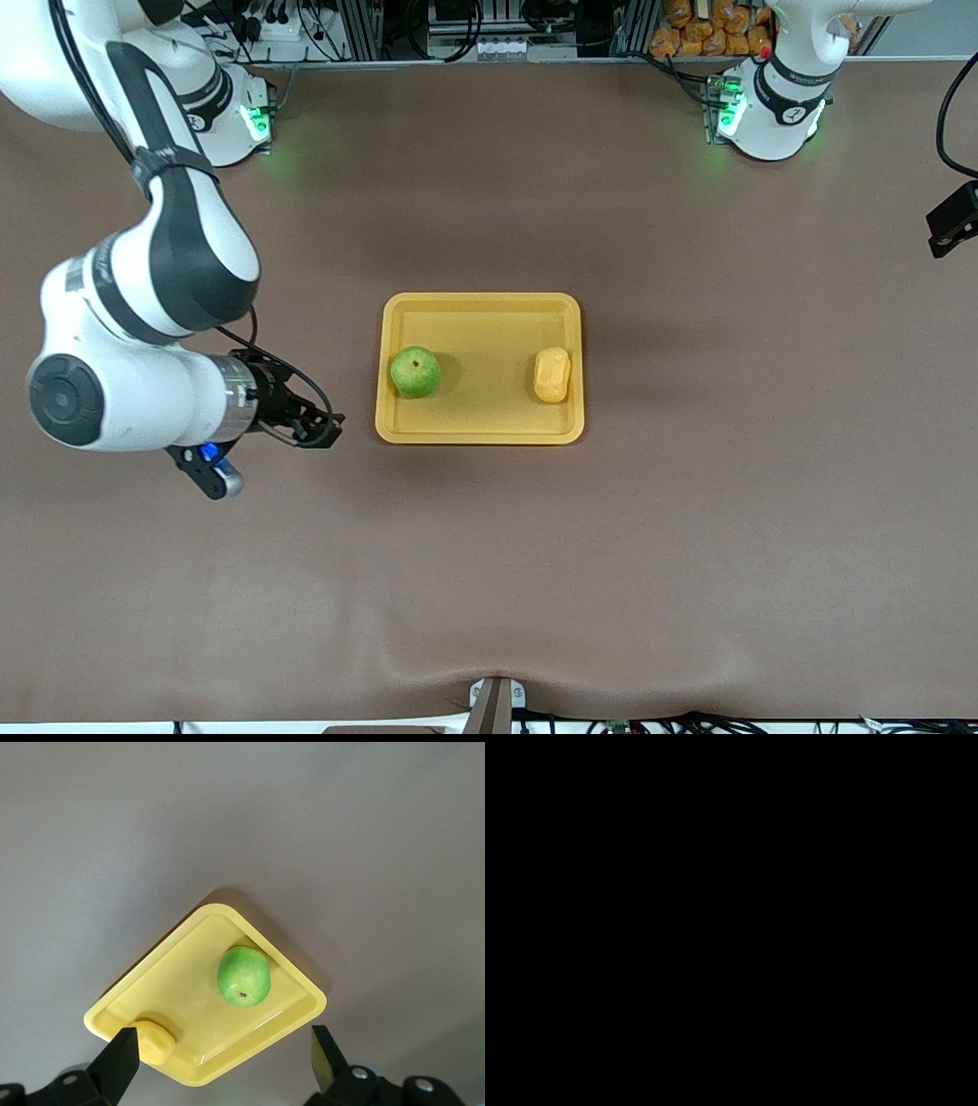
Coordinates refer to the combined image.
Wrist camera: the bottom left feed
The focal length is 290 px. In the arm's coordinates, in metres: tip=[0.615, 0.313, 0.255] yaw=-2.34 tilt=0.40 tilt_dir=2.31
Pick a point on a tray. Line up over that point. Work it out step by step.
Tray: pixel (182, 984)
Where the gripper would land: (238, 876)
Offset right in the image: about -0.095 m
Offset up in the image: about -0.182 m
Image right, in the arm's axes = (cos(yaw), sin(yaw)) = (cos(-2.34), sin(-2.34)) = (-0.696, -0.718)
Image up, in the arm's axes = (-sin(yaw), cos(yaw)) = (0.718, -0.696)
Move = offset right * image right + offset up * image up = -0.095 * (-0.696, -0.718) + (-0.182) * (0.718, -0.696) = (-0.065, 0.195) m
Goal = tip + move = (0.615, 0.313) + (-0.065, 0.195) = (0.550, 0.508) m
Distance to move = sqrt((-0.065)^2 + 0.195^2) = 0.206 m
Already lined up (within 0.02 m)? 0.206 >= 0.02, so no
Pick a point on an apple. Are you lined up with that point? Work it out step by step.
Apple: pixel (244, 976)
Where the gripper would land: (238, 876)
Offset right in the image: about 0.007 m
Offset up in the image: about -0.115 m
Image right, in the arm's axes = (cos(yaw), sin(yaw)) = (cos(-2.34), sin(-2.34)) = (-0.696, -0.718)
Image up, in the arm's axes = (-sin(yaw), cos(yaw)) = (0.718, -0.696)
Move = offset right * image right + offset up * image up = 0.007 * (-0.696, -0.718) + (-0.115) * (0.718, -0.696) = (-0.087, 0.075) m
Goal = tip + move = (0.615, 0.313) + (-0.087, 0.075) = (0.528, 0.388) m
Distance to move = sqrt((-0.087)^2 + 0.075^2) = 0.115 m
Lined up (within 0.02 m)? 0.115 >= 0.02, so no
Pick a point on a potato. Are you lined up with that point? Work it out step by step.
Potato: pixel (156, 1042)
Where the gripper would land: (238, 876)
Offset right in the image: about -0.143 m
Offset up in the image: about -0.279 m
Image right, in the arm's axes = (cos(yaw), sin(yaw)) = (cos(-2.34), sin(-2.34)) = (-0.696, -0.718)
Image up, in the arm's axes = (-sin(yaw), cos(yaw)) = (0.718, -0.696)
Move = offset right * image right + offset up * image up = -0.143 * (-0.696, -0.718) + (-0.279) * (0.718, -0.696) = (-0.101, 0.297) m
Goal = tip + move = (0.615, 0.313) + (-0.101, 0.297) = (0.514, 0.610) m
Distance to move = sqrt((-0.101)^2 + 0.297^2) = 0.314 m
Lined up (within 0.02 m)? 0.314 >= 0.02, so no
